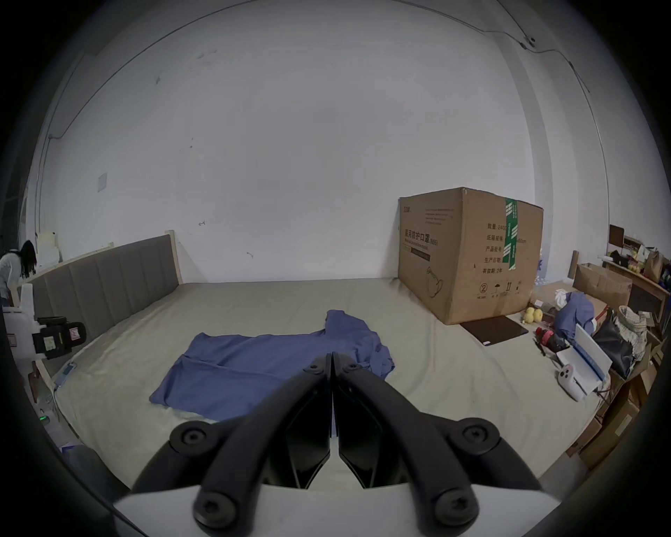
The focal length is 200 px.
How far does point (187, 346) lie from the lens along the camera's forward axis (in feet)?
1.677

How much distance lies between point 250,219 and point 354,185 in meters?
0.640

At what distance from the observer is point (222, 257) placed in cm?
114.5

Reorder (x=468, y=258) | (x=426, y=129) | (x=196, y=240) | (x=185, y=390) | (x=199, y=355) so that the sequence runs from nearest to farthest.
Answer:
(x=185, y=390), (x=199, y=355), (x=468, y=258), (x=426, y=129), (x=196, y=240)

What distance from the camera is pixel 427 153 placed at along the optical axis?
1.004 meters

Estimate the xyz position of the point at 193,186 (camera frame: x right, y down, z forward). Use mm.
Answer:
(-928, -536, 1008)

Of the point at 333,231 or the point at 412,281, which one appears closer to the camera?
the point at 412,281

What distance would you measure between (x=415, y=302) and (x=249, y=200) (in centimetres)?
105.9

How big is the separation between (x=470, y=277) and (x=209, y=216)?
1.410m

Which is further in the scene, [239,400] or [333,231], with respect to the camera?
[333,231]

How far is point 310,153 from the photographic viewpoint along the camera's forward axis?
39.51 inches

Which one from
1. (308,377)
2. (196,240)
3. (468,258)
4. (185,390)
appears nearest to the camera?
(308,377)

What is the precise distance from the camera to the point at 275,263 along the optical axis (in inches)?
46.06

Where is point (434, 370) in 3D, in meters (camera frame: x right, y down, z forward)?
(0.262, 0.268, 0.441)

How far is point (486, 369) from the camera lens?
0.401 metres

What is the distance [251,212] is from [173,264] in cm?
67.6

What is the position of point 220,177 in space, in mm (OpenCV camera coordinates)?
(-707, -564, 1009)

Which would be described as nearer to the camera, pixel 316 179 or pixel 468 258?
pixel 468 258

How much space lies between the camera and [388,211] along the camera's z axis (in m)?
1.115

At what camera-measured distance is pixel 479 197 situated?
1.737 feet

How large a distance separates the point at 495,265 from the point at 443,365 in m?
0.435

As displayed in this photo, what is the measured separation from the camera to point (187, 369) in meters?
0.415

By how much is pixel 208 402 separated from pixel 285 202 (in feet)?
3.348
